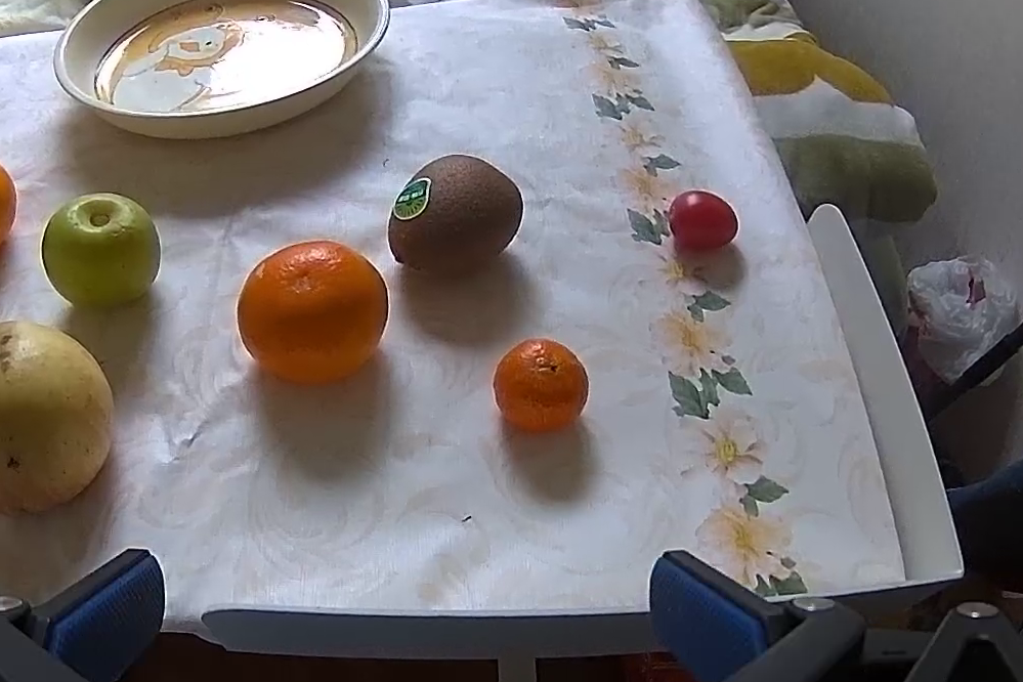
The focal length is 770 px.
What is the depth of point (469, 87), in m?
0.401
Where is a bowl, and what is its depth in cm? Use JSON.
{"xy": [227, 40], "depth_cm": 41.7}
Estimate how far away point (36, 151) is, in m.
0.372
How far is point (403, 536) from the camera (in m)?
0.259
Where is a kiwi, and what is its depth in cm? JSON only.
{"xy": [455, 211], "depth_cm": 29.8}
